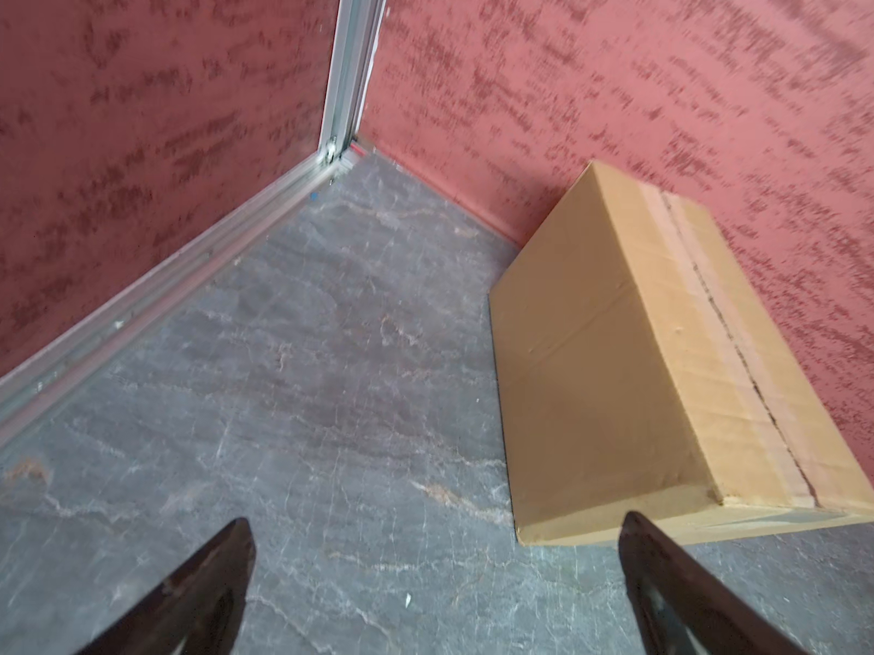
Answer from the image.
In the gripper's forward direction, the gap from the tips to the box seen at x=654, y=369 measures 4.0 inches.
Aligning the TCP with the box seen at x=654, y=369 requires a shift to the right.
